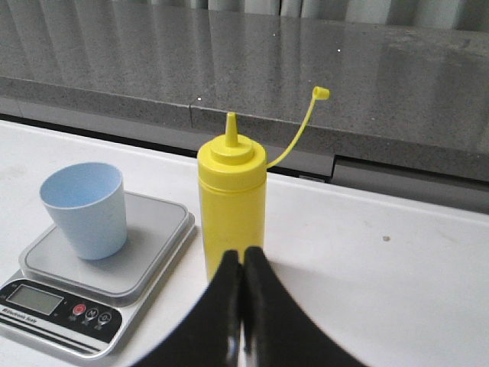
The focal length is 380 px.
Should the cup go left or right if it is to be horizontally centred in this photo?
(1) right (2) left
(1) right
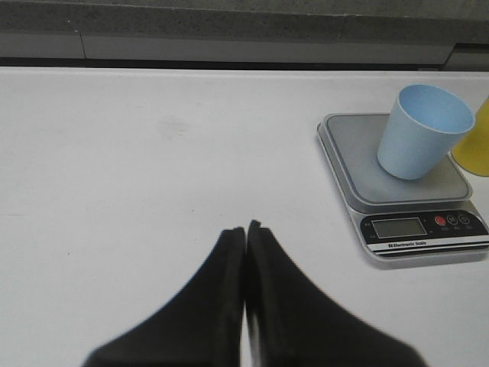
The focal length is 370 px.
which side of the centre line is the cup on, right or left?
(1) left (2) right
(2) right
